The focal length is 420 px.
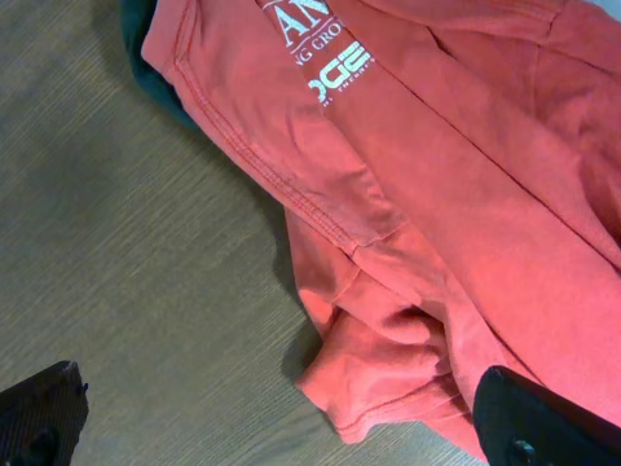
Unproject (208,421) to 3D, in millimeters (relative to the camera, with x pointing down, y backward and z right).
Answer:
(135, -295, -73)

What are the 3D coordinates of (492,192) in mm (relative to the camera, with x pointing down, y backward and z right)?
(-24, -255, 106)

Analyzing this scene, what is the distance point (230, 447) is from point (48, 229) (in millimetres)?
206

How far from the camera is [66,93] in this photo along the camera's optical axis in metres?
0.29

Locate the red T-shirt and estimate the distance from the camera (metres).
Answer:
(490, 194), 0.255 metres

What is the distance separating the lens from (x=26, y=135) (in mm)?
293

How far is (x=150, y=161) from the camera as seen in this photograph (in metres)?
0.29

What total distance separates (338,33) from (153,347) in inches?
9.65

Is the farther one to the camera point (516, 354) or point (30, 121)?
point (30, 121)

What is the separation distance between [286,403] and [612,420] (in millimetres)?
203

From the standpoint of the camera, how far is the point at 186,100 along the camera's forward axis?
0.24 m

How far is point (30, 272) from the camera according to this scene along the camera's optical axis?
29.2 centimetres

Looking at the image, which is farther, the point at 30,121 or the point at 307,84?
the point at 30,121

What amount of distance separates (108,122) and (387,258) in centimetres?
21.9

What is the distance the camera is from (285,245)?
0.30m

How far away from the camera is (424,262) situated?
254mm

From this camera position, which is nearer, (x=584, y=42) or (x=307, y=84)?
(x=307, y=84)

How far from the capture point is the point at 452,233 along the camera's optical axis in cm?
25.7
